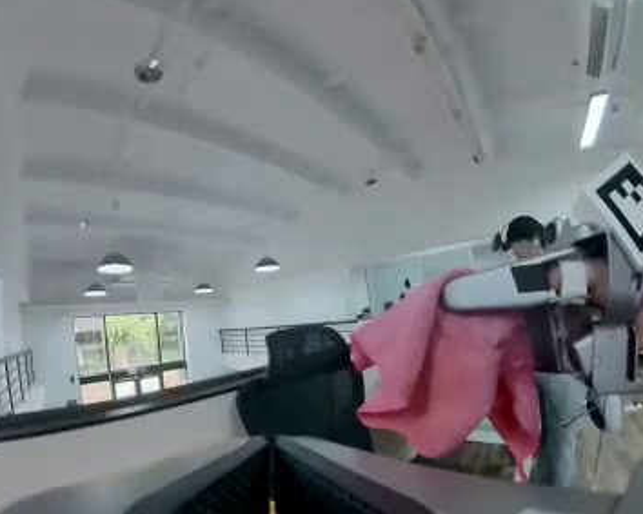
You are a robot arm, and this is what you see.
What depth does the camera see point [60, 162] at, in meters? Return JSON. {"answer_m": 2.822}
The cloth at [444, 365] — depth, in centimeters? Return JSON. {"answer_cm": 19.5}
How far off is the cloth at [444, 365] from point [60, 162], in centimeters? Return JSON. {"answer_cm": 476.0}
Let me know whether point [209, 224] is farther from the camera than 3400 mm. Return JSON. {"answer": true}
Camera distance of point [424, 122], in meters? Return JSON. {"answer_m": 3.937}
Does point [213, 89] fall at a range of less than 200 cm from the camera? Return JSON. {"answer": false}
